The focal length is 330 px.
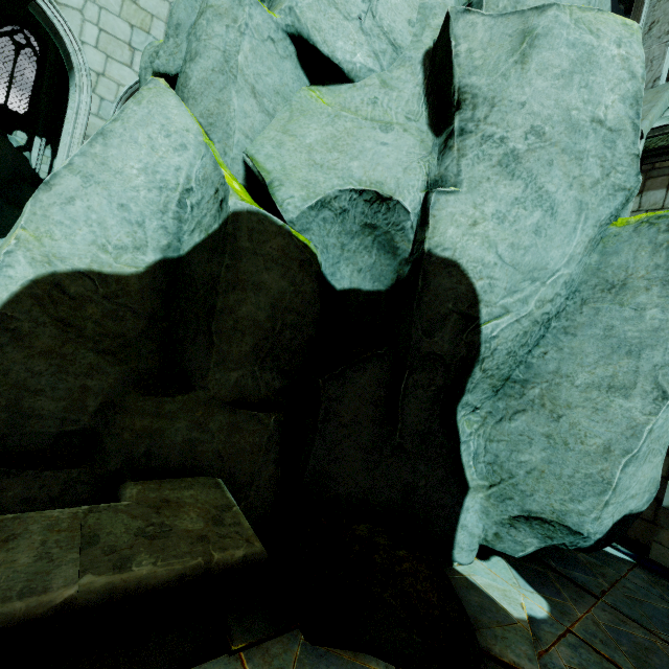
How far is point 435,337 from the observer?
3.10 m

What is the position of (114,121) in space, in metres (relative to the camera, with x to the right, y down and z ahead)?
(-1.84, -1.78, 2.79)

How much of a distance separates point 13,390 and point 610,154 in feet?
17.4

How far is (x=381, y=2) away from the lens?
3.59 metres

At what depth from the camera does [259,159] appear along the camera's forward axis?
3266mm

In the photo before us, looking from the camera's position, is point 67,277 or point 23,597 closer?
point 23,597

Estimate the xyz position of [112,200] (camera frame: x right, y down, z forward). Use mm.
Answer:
(-1835, -1110, 2764)

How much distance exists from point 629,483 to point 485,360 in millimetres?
1672

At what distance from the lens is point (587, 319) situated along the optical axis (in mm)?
3252

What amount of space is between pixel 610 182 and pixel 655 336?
1.48 m

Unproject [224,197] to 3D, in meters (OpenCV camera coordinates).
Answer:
(-0.97, -1.21, 2.95)

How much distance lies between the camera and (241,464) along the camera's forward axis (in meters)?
2.80

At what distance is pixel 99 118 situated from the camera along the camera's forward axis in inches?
266

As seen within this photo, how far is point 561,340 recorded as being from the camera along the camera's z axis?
131 inches

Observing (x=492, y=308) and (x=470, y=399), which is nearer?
(x=492, y=308)

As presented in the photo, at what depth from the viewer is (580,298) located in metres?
3.32

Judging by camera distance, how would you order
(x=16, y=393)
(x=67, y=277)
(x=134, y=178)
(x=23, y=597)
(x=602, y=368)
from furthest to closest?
(x=602, y=368)
(x=134, y=178)
(x=67, y=277)
(x=16, y=393)
(x=23, y=597)

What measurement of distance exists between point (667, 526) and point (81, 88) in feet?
40.0

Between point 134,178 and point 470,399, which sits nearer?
point 134,178

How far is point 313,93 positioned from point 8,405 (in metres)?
3.90

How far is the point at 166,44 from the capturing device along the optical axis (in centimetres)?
364

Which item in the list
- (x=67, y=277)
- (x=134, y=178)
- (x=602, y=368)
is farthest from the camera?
(x=602, y=368)

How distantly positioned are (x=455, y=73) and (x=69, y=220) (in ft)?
11.9
